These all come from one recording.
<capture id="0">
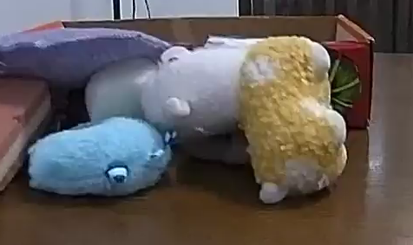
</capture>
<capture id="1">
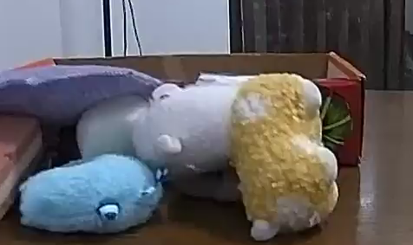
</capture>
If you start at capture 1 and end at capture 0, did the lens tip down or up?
Down
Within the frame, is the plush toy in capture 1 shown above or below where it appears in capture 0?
Below
